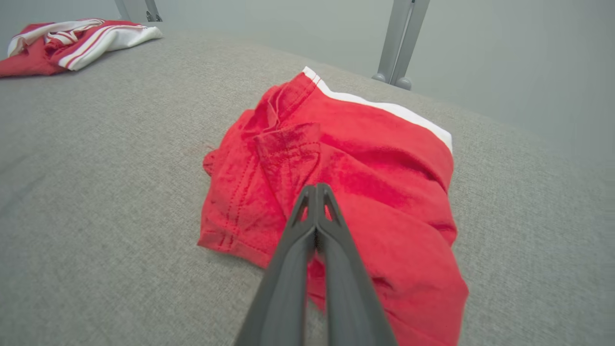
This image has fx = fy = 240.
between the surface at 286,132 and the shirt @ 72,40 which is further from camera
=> the shirt @ 72,40
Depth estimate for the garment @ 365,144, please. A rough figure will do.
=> 16 centimeters
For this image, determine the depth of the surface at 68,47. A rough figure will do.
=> 32 centimeters
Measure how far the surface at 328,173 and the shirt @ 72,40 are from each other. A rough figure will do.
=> 44 centimeters
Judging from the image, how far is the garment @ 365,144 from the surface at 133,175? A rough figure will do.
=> 19 centimeters
